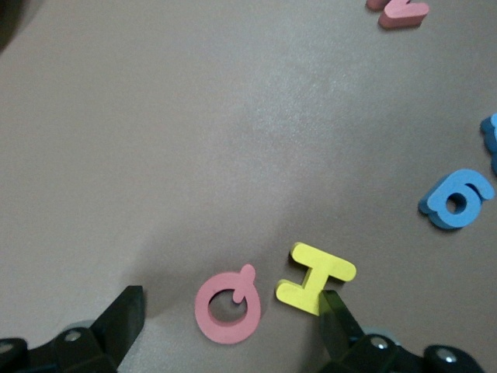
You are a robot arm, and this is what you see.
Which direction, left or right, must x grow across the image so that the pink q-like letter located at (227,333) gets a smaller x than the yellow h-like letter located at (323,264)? Right
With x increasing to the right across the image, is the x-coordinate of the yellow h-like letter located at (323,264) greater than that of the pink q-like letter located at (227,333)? Yes
